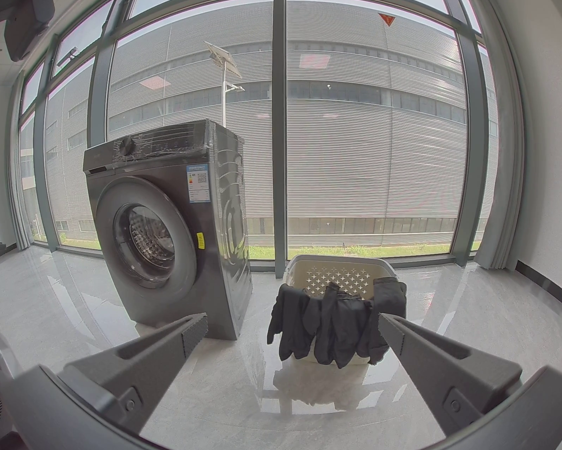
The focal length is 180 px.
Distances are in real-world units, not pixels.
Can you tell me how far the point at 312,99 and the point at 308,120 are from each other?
13.5 centimetres

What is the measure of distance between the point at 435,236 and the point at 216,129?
1632mm

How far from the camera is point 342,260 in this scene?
2.287 feet

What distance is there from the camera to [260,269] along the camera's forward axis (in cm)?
125.0

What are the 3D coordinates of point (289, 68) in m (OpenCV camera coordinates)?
(0.045, -0.940, 0.895)

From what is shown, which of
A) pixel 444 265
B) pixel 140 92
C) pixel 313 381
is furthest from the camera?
pixel 444 265

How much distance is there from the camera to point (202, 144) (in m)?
0.452

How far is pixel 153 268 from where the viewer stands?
2.172ft

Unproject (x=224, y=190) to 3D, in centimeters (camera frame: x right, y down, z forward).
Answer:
(-19.0, -11.6, 60.2)

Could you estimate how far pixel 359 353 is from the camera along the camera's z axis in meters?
0.449

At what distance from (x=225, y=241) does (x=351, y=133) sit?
0.971 metres

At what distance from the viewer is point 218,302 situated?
0.623 m

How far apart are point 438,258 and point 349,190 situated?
0.969 m

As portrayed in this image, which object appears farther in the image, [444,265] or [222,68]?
[444,265]

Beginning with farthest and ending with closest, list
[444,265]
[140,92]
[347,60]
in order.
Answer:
[444,265]
[140,92]
[347,60]

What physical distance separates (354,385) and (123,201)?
3.305 ft

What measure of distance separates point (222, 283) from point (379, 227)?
3.582ft

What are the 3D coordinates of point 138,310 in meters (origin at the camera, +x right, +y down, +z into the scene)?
(-0.670, 0.399, 0.685)

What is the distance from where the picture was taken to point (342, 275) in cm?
71.4

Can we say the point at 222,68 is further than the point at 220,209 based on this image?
Yes

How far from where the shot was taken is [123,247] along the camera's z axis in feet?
1.962

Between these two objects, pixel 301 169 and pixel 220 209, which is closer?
pixel 220 209

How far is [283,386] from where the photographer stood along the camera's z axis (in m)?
0.511
